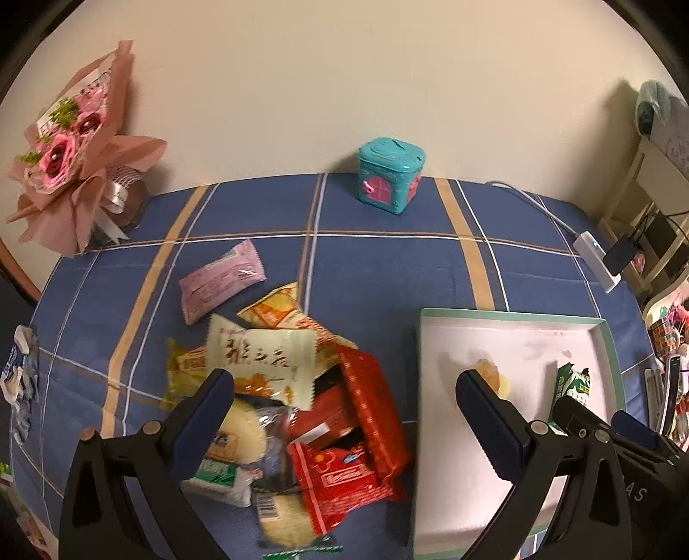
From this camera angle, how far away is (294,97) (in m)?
0.317

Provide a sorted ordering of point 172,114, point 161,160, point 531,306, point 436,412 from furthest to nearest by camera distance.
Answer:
point 161,160, point 172,114, point 531,306, point 436,412

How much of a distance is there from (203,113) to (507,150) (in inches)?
21.25

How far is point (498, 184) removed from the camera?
42.4 centimetres

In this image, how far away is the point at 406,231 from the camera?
1.129ft

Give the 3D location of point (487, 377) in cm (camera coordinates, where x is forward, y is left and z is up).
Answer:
(19.8, -12.6, -7.1)

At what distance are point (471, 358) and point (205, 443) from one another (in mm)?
249

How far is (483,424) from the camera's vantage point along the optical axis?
0.079 metres

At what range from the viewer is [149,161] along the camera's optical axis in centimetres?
27.0

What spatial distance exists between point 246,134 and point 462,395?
0.461m

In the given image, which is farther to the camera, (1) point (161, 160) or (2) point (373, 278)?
(1) point (161, 160)

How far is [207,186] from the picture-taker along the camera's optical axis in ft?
1.397

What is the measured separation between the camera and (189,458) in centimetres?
6.2

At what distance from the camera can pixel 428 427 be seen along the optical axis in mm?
209

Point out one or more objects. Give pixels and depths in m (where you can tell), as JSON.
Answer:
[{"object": "pink bouquet", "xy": [73, 151]}, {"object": "teal toy box", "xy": [390, 175], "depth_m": 0.313}, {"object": "pink packet", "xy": [220, 280], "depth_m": 0.265}]

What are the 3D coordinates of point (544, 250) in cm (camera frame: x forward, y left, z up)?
(33.5, -32.7, 7.4)

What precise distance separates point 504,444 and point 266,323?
20.9 cm

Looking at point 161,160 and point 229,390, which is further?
point 161,160
